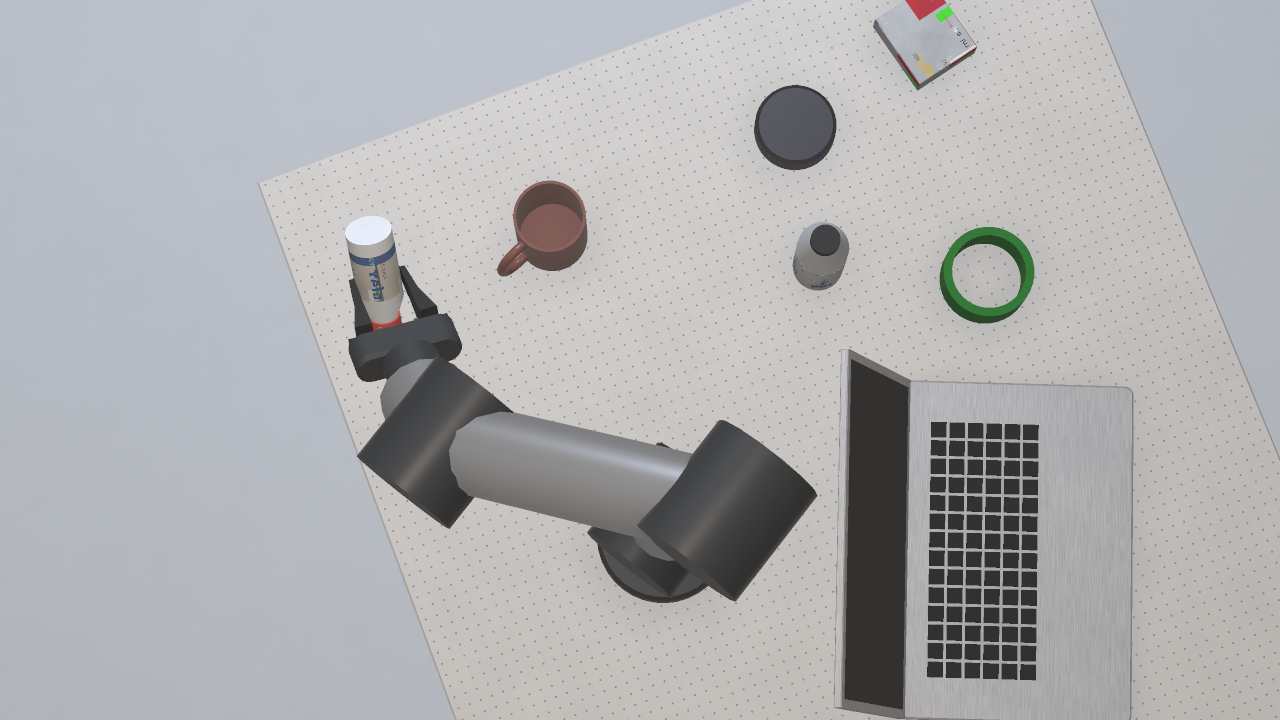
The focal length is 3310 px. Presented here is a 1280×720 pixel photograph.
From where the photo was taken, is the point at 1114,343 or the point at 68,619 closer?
the point at 1114,343

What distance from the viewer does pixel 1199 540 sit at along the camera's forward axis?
11.209 feet

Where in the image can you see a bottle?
(820, 256)

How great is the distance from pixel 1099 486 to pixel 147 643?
4.664 feet

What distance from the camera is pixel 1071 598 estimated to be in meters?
3.396

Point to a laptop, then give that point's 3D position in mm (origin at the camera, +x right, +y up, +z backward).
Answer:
[983,548], at (353, -194, -3403)

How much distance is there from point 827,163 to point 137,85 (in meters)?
1.259

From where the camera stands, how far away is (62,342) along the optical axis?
4.330 metres

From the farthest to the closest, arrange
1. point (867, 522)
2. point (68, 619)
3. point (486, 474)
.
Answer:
1. point (68, 619)
2. point (867, 522)
3. point (486, 474)

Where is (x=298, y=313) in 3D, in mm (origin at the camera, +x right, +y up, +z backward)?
(-447, 61, -4336)

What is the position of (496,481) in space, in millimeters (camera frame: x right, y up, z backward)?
(-123, -104, -2850)

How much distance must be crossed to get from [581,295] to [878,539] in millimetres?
415

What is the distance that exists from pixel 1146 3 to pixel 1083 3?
92.3 centimetres

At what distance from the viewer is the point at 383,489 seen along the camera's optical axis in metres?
3.425

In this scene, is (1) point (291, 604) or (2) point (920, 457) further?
(1) point (291, 604)

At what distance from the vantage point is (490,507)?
3.422 metres

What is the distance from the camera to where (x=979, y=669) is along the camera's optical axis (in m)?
3.384

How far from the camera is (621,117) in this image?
137.14 inches

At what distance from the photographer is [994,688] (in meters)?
3.382
